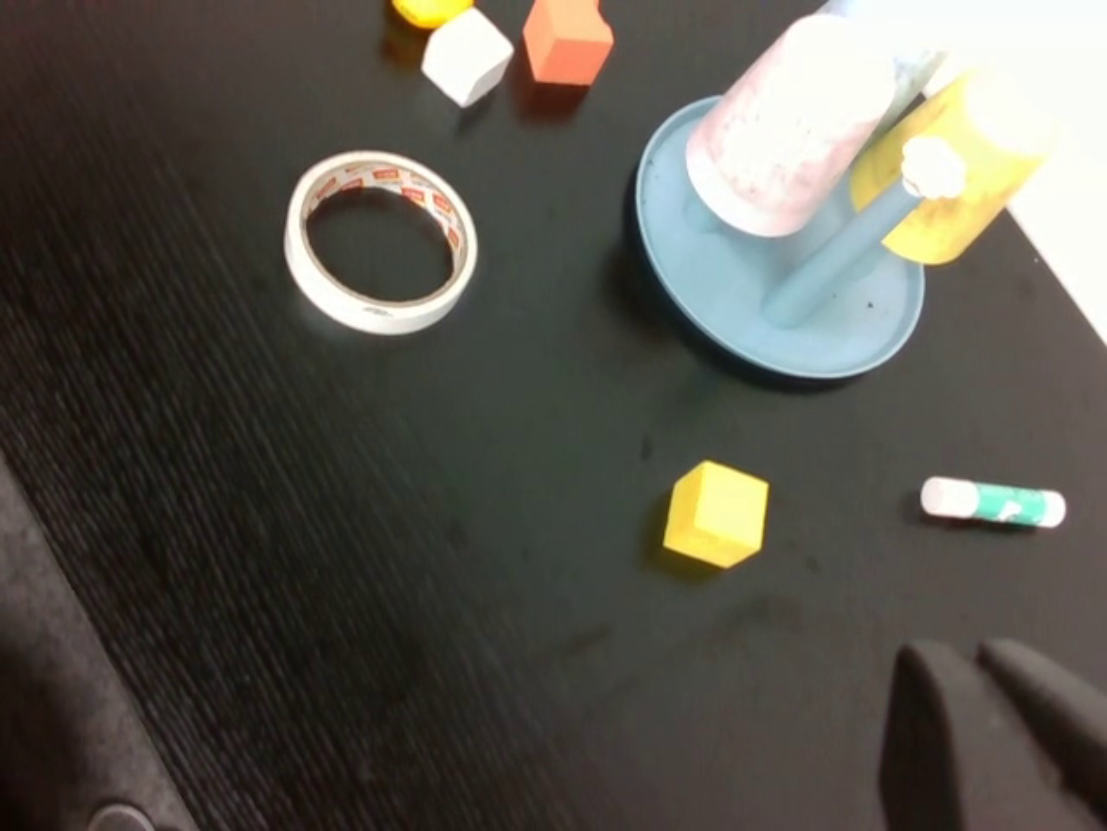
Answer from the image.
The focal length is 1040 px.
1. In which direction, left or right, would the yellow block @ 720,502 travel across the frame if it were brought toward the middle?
left
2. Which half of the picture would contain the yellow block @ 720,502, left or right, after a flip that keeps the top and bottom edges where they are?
left
